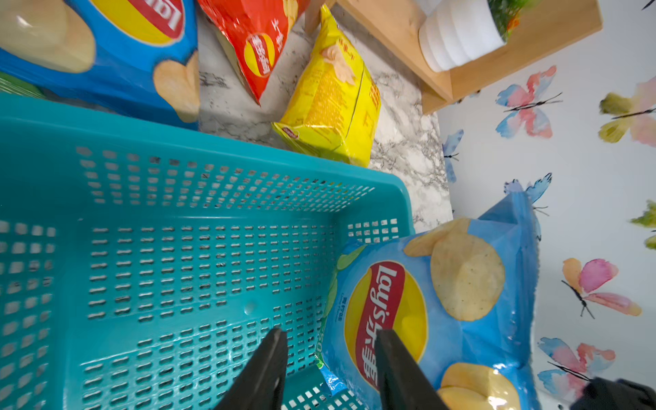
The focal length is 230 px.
Input: Depth-wise, the light blue bag near (425, 301) or the spot at pixel (580, 125): which comes first?
A. the spot at pixel (580, 125)
B. the light blue bag near (425, 301)
Output: B. the light blue bag near (425, 301)
Input: distance camera the spot at pixel (67, 95)
A. 5.7 inches
B. 3.6 inches
Output: A. 5.7 inches
Input: Which sits further from the lens, the spot at pixel (599, 287) or the spot at pixel (185, 313)?
A. the spot at pixel (185, 313)
B. the spot at pixel (599, 287)
Output: B. the spot at pixel (599, 287)
Input: Is the spot at pixel (493, 188) more in the foreground than the spot at pixel (520, 355)?
A. Yes
B. No
Output: B. No
Input: Depth of the spot at pixel (483, 361) from the viewer?
A. 20.1 inches
B. 9.6 inches
C. 4.6 inches
Output: C. 4.6 inches
